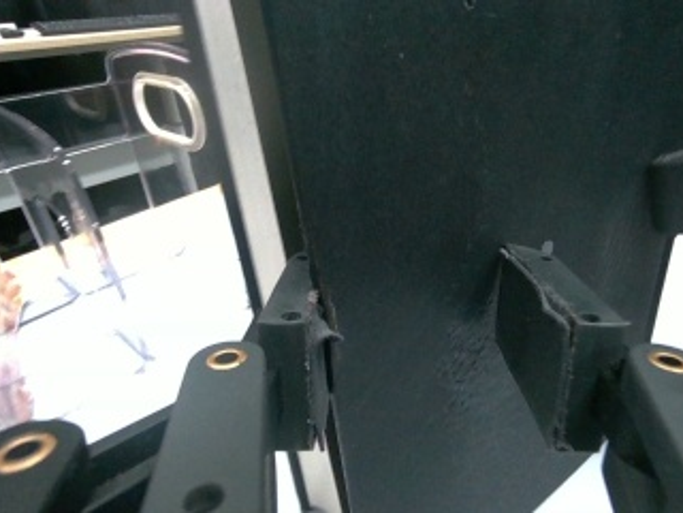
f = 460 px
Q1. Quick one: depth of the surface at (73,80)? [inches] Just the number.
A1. 65.9

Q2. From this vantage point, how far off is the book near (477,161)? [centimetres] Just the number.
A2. 9.3

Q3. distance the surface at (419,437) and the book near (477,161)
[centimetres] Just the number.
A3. 6.2

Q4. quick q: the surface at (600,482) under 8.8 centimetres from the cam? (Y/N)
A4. N.

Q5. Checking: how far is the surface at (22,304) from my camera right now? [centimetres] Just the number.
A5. 31.8

